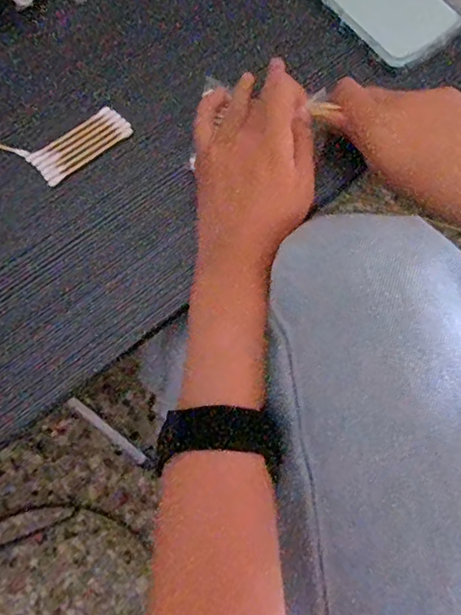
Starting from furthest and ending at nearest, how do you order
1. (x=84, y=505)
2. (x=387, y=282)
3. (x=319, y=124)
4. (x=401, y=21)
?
1. (x=84, y=505)
2. (x=401, y=21)
3. (x=319, y=124)
4. (x=387, y=282)

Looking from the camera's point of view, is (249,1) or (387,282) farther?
(249,1)

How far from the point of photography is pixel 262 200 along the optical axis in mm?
316

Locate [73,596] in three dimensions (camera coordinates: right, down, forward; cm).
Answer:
(-21.0, 38.4, 77.4)

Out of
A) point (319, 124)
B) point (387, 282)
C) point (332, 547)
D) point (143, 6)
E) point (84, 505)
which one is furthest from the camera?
point (84, 505)

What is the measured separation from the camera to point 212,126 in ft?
1.172

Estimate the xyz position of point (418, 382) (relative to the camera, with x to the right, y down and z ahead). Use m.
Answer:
(0.091, 0.036, 0.257)

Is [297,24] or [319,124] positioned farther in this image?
[297,24]

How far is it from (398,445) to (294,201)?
14.9 cm

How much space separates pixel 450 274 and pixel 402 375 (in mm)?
61

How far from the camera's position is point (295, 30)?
39.6cm

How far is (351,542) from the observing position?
283 mm

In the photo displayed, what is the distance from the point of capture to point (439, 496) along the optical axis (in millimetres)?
257

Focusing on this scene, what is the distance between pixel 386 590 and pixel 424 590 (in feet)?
0.063

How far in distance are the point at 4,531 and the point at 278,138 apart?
28.48 inches

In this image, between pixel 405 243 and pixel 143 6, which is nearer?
pixel 405 243

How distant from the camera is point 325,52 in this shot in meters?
0.388

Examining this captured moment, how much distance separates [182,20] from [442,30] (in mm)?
208

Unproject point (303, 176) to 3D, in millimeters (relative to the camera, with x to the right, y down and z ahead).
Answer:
(45, -81, 317)

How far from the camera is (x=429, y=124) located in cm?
31.9

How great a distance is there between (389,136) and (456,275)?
10.8 cm

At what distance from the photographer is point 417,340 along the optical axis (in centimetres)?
25.8

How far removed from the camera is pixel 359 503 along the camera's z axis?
0.278 metres
